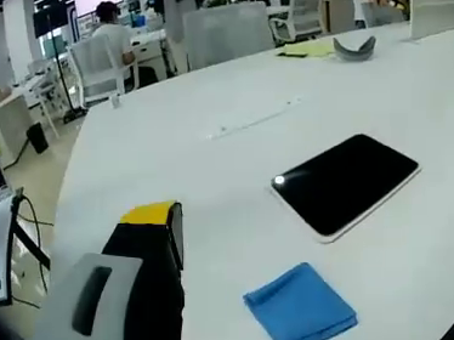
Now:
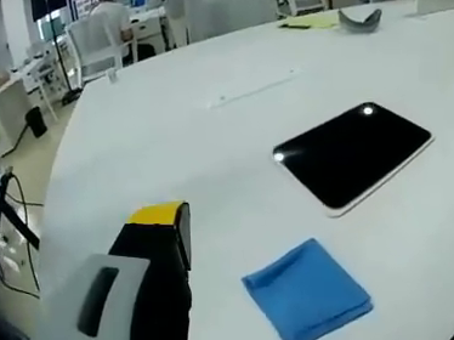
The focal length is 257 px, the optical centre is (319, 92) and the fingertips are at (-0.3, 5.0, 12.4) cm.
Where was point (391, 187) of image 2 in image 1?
[379, 215]
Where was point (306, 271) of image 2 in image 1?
[299, 290]
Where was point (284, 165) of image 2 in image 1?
[280, 195]
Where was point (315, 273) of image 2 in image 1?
[307, 292]
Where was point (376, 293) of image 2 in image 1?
[362, 310]
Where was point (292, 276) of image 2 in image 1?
[287, 294]
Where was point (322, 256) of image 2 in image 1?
[313, 278]
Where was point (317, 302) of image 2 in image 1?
[309, 317]
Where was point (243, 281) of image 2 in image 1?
[244, 298]
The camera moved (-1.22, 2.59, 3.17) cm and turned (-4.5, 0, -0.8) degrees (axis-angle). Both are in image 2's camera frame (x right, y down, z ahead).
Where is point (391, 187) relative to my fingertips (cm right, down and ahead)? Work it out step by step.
Match in image 1: (379, 215)
Lens distortion: too large to triangulate
Depth by eye ≈ 32.4 cm
Right of the camera ≈ 9.9 cm
Down from the camera ≈ 12.9 cm
Offset = (right, down, depth) - fingertips = (9.9, 12.9, 32.4) - (-0.3, 5.0, 12.4) = (10.2, 7.9, 20.0) cm
Between the fingers? no
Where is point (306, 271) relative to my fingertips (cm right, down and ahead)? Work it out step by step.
Match in image 1: (299, 290)
Lens distortion: too large to triangulate
Depth by eye ≈ 21.7 cm
Right of the camera ≈ -1.3 cm
Down from the camera ≈ 18.3 cm
Offset = (right, down, depth) - fingertips = (-1.3, 18.3, 21.7) - (-0.3, 5.0, 12.4) = (-1.0, 13.3, 9.3) cm
Between the fingers? no
